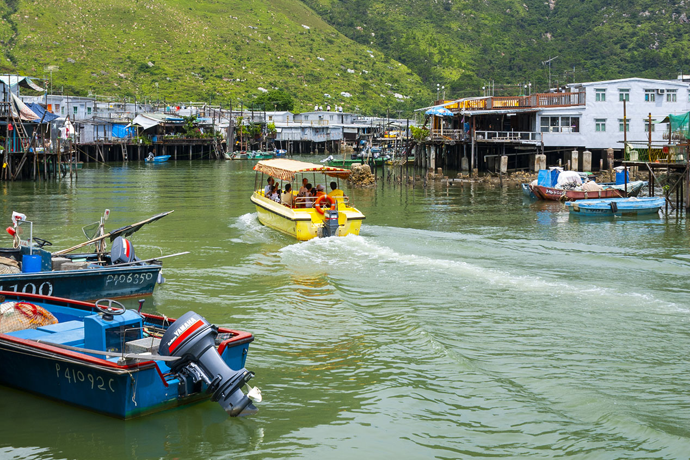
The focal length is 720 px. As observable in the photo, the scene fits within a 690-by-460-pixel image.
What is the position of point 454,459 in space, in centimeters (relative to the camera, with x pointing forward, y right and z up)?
(972, 147, -308)

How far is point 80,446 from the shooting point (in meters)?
10.0

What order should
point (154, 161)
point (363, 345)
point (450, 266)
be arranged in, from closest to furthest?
1. point (363, 345)
2. point (450, 266)
3. point (154, 161)

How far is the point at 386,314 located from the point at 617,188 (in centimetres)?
2665

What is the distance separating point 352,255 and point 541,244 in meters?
7.36

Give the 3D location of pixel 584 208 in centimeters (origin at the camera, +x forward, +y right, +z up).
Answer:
(3464, 1143, 104)

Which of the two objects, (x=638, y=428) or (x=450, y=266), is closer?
(x=638, y=428)

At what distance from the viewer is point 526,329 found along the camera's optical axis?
14.9 metres

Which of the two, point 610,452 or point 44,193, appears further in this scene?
point 44,193

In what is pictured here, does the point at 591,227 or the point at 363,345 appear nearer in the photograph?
the point at 363,345

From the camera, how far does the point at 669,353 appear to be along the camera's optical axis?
1345 centimetres

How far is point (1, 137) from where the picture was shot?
50.2 m

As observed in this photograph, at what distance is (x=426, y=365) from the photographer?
13.1 metres

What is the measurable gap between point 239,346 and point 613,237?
20.6 meters

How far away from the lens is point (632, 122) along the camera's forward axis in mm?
53376

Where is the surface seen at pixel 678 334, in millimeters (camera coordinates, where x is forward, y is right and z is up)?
(14549, 6690, -2097)

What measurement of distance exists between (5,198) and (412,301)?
29871mm

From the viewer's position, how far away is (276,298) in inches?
698

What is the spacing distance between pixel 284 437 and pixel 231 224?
2117 cm

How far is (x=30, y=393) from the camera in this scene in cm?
1148

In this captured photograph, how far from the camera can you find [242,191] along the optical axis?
46334 millimetres

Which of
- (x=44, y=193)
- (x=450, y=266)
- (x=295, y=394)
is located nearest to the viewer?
(x=295, y=394)

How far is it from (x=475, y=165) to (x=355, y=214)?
38076mm
